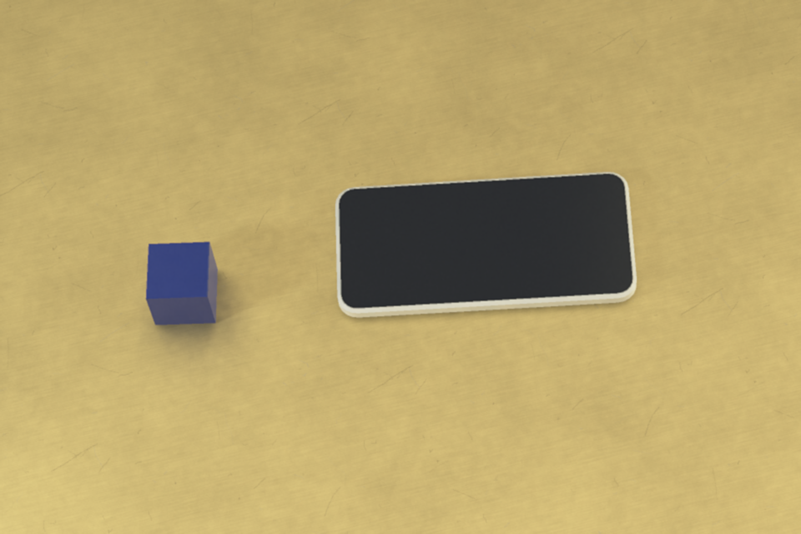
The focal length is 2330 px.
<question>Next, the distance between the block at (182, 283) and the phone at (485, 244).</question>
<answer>The Euclidean distance from the block at (182, 283) to the phone at (485, 244) measures 0.16 m.</answer>
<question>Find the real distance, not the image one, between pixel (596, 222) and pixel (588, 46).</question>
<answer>The 3D distance between pixel (596, 222) and pixel (588, 46) comes to 0.11 m.</answer>
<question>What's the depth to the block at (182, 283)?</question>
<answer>The photo places the block at (182, 283) at a depth of 1.19 m.</answer>
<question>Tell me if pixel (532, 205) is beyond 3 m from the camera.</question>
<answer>Nope</answer>
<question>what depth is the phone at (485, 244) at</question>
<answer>In this image, the depth of the phone at (485, 244) is roughly 1.22 m.</answer>
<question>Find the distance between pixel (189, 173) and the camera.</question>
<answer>The estimated depth of pixel (189, 173) from the camera is 1.26 m.</answer>
